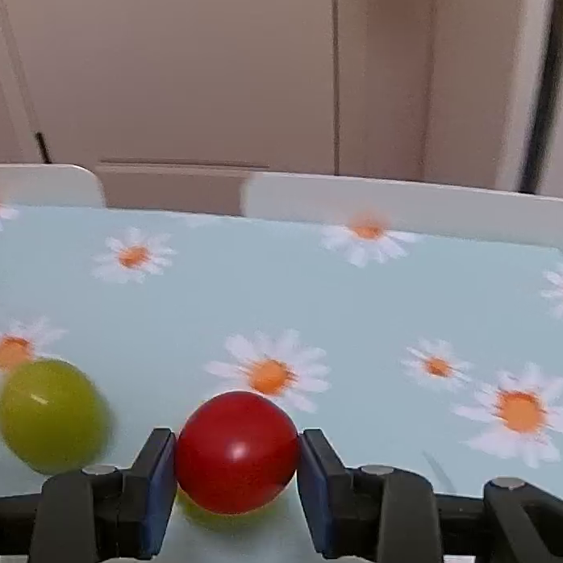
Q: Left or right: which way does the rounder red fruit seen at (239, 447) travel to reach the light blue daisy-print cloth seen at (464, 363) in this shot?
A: right
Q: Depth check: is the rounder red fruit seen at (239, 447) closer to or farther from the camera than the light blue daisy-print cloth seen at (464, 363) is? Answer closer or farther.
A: closer
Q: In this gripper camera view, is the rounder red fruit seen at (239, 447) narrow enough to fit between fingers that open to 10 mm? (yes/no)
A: no
